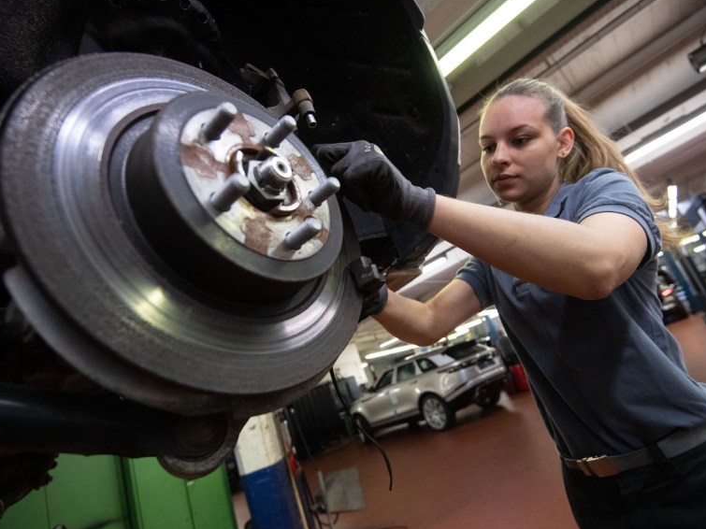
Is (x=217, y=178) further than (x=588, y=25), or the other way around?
(x=588, y=25)

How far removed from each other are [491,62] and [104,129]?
133 inches

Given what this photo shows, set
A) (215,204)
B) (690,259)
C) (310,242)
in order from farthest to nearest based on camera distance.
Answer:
1. (690,259)
2. (310,242)
3. (215,204)

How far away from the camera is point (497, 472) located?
336 centimetres

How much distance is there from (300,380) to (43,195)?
29 cm

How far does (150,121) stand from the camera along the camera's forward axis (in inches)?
18.8

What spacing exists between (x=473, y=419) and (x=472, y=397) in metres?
0.38

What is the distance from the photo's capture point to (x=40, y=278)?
330 millimetres

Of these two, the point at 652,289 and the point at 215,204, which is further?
the point at 652,289

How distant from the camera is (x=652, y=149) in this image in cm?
539

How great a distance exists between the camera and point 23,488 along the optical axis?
83cm

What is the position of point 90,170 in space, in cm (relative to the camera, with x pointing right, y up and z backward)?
(-26, 9, -42)

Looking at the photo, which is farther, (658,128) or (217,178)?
(658,128)

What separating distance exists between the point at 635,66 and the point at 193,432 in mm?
4792

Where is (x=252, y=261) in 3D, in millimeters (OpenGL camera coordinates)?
(-103, 3, -428)

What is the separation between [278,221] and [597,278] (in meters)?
0.50

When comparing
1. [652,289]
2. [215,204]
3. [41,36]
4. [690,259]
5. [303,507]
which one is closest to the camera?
[215,204]

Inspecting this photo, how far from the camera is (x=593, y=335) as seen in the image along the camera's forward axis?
88 centimetres

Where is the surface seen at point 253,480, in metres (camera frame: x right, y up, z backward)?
(-0.61, -1.33, -2.61)

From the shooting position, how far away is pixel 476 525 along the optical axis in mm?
2546

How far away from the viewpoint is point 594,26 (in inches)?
127

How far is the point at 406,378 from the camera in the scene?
276 inches

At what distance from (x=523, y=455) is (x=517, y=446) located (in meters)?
0.35
